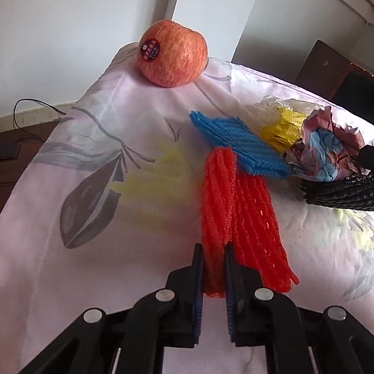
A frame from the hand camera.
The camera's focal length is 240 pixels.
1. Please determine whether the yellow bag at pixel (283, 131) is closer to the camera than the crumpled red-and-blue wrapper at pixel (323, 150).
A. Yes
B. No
B
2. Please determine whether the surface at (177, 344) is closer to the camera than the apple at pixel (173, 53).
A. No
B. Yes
B
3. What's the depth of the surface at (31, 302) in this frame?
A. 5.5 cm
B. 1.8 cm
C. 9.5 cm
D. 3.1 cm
C
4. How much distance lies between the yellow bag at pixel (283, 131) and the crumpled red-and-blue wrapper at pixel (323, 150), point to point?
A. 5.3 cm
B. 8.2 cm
A
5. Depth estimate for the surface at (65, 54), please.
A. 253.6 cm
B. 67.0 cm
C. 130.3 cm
B
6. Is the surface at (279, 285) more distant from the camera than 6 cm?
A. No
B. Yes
B
